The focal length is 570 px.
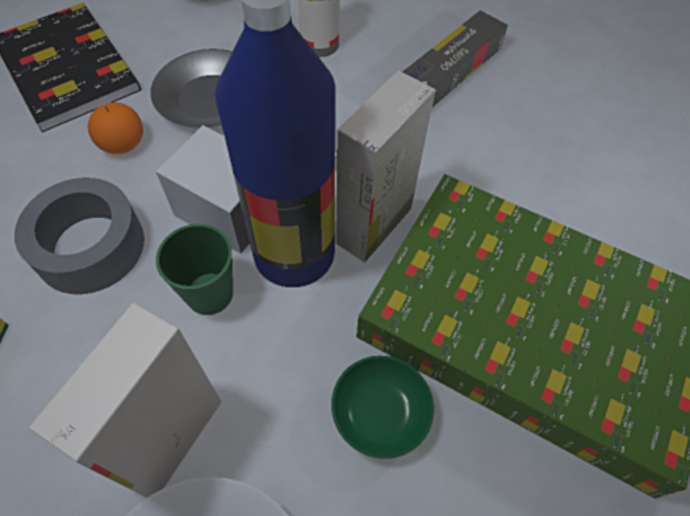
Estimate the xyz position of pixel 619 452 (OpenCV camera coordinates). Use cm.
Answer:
(21.8, 15.4, 46.3)

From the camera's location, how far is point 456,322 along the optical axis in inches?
20.30

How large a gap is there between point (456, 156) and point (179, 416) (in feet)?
1.406

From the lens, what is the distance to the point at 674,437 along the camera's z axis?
1.540ft

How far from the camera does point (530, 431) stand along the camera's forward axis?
52.0 cm

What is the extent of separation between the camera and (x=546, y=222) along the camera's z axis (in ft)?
1.875

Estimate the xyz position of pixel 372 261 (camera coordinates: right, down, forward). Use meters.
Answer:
(0.029, 0.004, 0.605)

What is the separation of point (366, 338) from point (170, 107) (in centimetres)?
38.6

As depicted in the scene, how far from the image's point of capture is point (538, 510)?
489 mm

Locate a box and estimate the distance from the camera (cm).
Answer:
(553, 332), 51.2 cm

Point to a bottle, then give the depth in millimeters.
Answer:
[280, 139], 392 millimeters

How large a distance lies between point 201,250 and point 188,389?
16.2cm

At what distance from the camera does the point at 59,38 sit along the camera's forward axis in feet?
2.465

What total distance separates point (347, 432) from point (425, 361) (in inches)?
3.67

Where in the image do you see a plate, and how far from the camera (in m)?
(189,88), 0.724 m

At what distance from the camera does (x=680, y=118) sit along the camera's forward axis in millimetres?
717

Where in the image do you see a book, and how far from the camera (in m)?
(65, 66), 0.725 m

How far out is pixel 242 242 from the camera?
59.5cm
